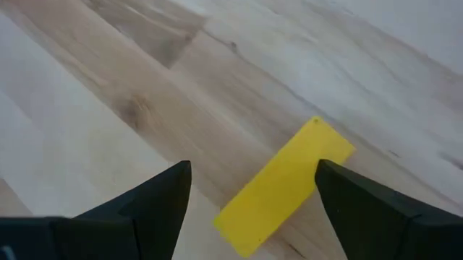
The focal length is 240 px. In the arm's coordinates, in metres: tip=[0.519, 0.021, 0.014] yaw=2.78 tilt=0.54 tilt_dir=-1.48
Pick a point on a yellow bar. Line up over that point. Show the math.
Yellow bar: at (272, 196)
Where the gripper would land: (257, 171)
Error right in the image ≈ 0.007 m
Error up in the image ≈ -0.009 m
Image right, in the arm's axes = (cos(yaw), sin(yaw)) = (cos(2.78), sin(2.78)) = (-0.935, 0.354)
Image up, in the arm's axes = (-sin(yaw), cos(yaw)) = (-0.354, -0.935)
Move = error right × image right + error up × image up = 0.007 × (-0.935, 0.354) + (-0.009) × (-0.354, -0.935) = (-0.003, 0.011) m
New position = tip + move = (0.519, 0.021) + (-0.003, 0.011) = (0.516, 0.032) m
Length of the move = √((-0.003)² + 0.011²) = 0.011 m
Lined up to begin with (within 0.02 m)? 0.011 < 0.02, so yes
